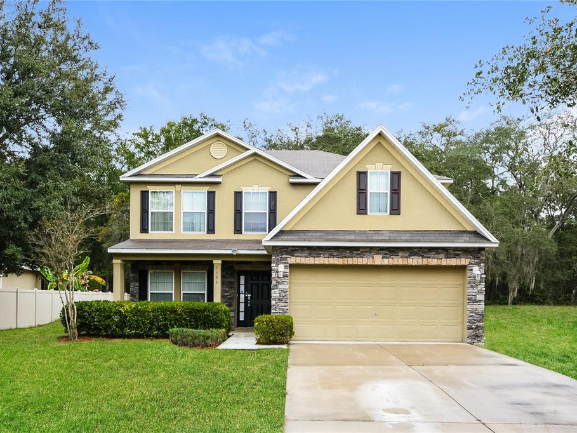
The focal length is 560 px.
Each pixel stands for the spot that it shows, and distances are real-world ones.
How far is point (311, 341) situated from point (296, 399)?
6.94 meters

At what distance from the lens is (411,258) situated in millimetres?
14892

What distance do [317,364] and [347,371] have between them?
3.17 feet

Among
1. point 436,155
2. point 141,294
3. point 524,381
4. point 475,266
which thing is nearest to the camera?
point 524,381

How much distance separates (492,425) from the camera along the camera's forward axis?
6.98 metres

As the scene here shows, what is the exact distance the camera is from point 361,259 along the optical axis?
1494cm

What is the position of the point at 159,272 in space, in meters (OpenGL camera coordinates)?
(-4.37, -1.91, -18.85)

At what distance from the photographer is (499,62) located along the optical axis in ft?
26.9

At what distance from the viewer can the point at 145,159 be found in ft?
108

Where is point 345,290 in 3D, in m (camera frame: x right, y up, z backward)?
(1.57, -2.03, -15.25)

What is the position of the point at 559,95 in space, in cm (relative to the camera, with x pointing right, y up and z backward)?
(377, 168, -775)

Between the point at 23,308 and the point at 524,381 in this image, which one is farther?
the point at 23,308

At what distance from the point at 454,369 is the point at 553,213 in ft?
107

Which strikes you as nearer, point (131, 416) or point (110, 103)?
point (131, 416)

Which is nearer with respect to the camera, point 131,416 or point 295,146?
point 131,416

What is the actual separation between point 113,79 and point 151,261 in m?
7.97

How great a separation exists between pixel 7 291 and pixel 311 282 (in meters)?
11.8

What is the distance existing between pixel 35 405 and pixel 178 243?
10.6 meters

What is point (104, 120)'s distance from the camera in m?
21.1

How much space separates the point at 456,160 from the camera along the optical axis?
35750 mm

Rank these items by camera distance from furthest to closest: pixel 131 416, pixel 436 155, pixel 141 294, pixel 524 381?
1. pixel 436 155
2. pixel 141 294
3. pixel 524 381
4. pixel 131 416

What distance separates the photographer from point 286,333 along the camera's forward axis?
14.2 meters

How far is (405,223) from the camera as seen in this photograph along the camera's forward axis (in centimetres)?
1557
